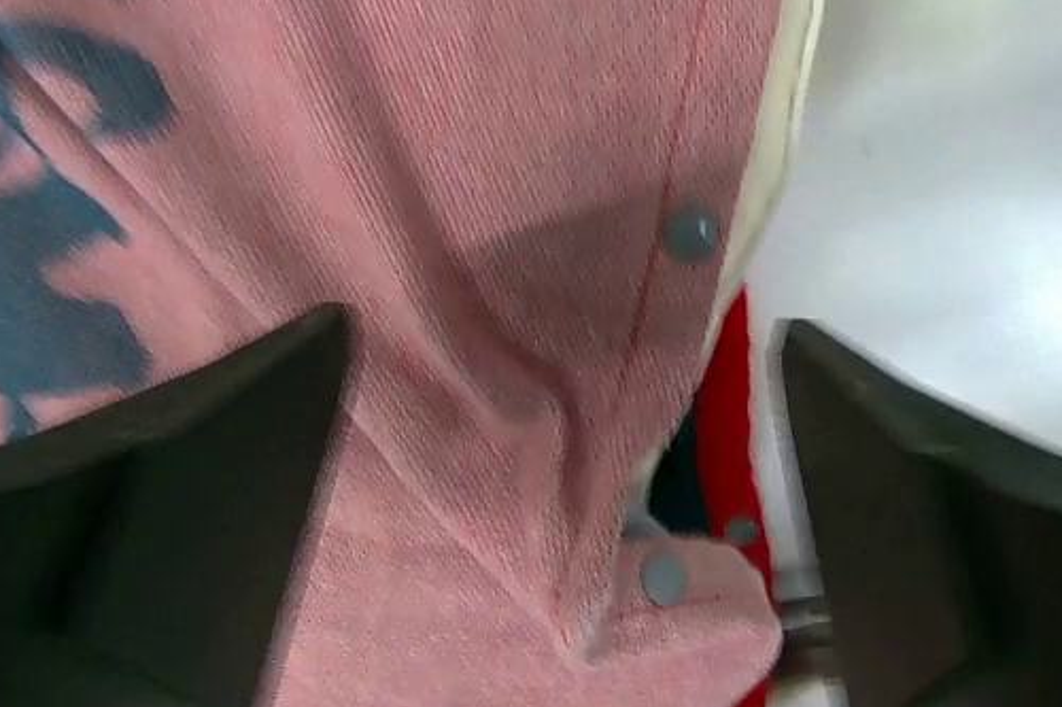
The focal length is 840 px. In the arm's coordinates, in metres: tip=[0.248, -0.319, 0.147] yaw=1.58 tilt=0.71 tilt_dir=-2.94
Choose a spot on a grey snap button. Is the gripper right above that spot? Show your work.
Grey snap button: at (663, 572)
Spot straight below the gripper: (594, 284)
Gap right in the picture ≈ 0.016 m
Gap up in the picture ≈ -0.069 m
Picture right, in the arm's axes = (cos(yaw), sin(yaw)) = (cos(1.58), sin(1.58)) = (-0.009, 1.000)
Picture up, in the arm's axes = (-sin(yaw), cos(yaw)) = (-1.000, -0.009)
Move = gap right * picture right + gap up * picture up = 0.016 * (-0.009, 1.000) + (-0.069) * (-1.000, -0.009) = (0.069, 0.017) m
Target = tip + move = (0.248, -0.319) + (0.069, 0.017) = (0.317, -0.302) m
Distance to move = sqrt(0.069^2 + 0.017^2) = 0.071 m
Lined up (within 0.02 m)? 0.071 >= 0.02, so no
